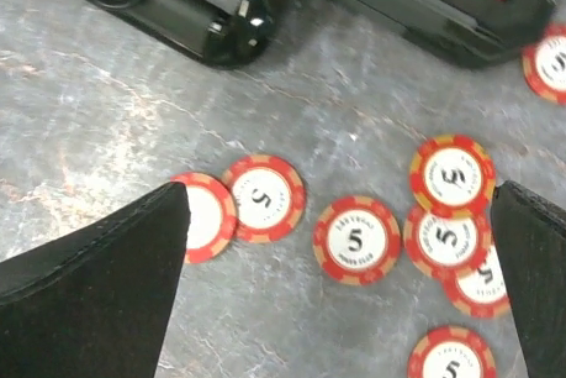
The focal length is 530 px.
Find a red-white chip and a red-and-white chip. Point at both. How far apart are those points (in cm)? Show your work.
Red-white chip: pixel (211, 204), depth ~ 23.7 cm
Red-and-white chip: pixel (356, 240), depth ~ 24.2 cm
Difference in the image plane ~ 6.7 cm
Depth difference = 24.2 - 23.7 = 0.5 cm
Distance = sqrt(difference in the image plane**2 + depth difference**2) = sqrt(6.7**2 + 0.5**2) = 6.7 cm
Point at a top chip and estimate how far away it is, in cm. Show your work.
Position in the image: (450, 167)
Opposite edges: (410, 176), (495, 176)
Size in pixels = 495 - 410 = 85 px
Actual size ~ 4.0 cm
Depth = focal length * actual size / size in pixels = 530 * 4.0 / 85 = 24.9 cm
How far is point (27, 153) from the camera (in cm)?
23.9
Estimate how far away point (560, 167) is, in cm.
25.7
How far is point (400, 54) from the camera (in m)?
0.259
